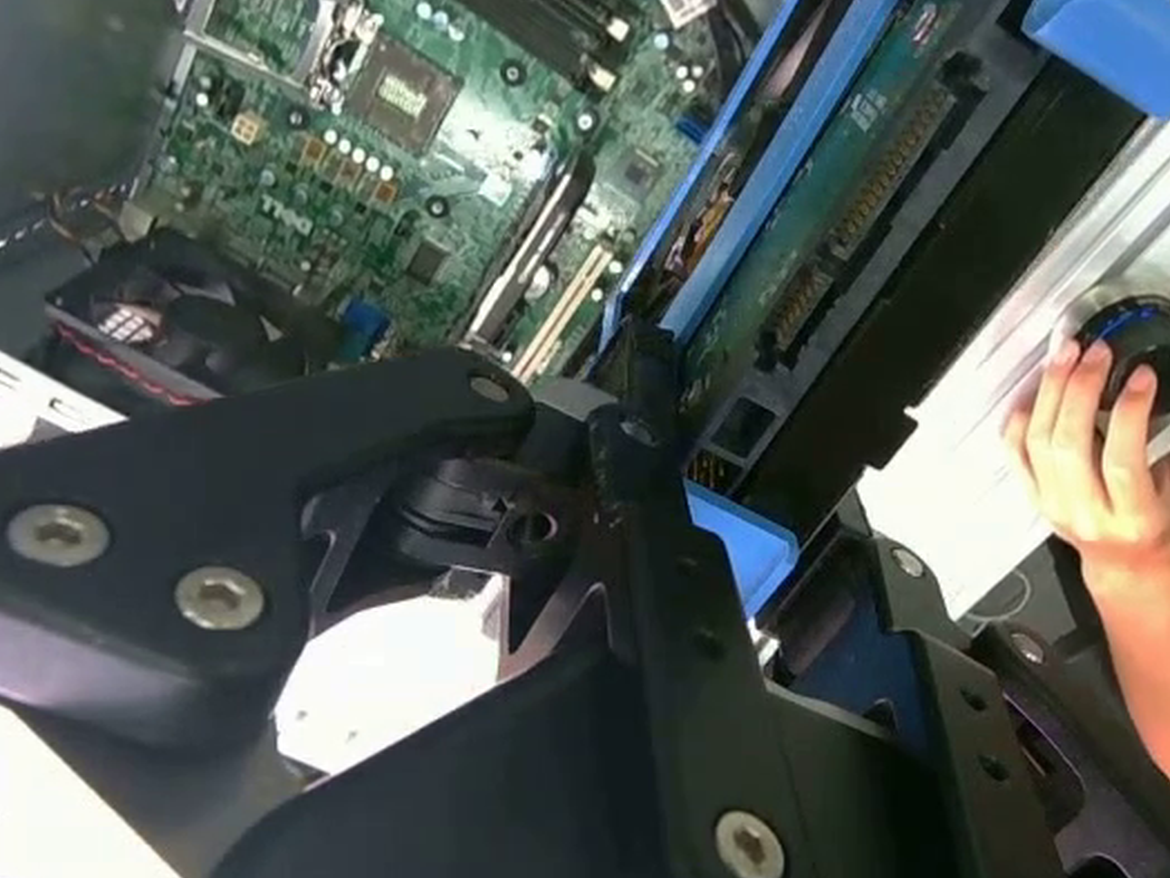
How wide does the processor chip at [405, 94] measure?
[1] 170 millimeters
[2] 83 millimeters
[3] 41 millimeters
3
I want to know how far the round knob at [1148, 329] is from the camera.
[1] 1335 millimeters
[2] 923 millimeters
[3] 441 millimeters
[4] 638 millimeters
3
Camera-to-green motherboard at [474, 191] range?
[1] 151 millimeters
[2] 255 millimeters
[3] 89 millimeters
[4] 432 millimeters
4
